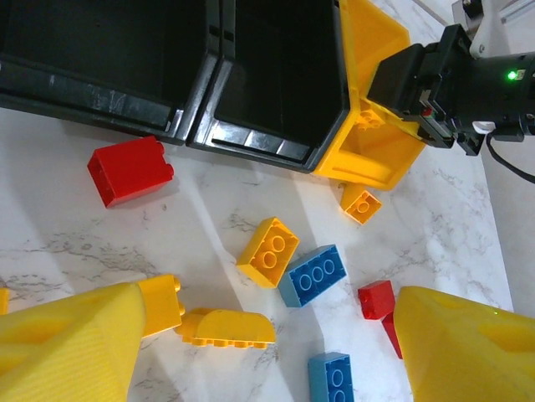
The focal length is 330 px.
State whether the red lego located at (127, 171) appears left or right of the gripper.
left
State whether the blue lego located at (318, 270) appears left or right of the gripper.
right
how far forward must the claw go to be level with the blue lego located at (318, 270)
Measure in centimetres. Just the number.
15.4
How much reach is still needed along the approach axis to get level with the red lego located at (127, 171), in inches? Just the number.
4.4
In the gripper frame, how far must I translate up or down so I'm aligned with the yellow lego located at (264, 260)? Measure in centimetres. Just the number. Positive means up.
-9.9
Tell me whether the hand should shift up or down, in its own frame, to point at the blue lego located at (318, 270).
down
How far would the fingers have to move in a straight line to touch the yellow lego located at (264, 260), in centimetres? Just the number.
16.9
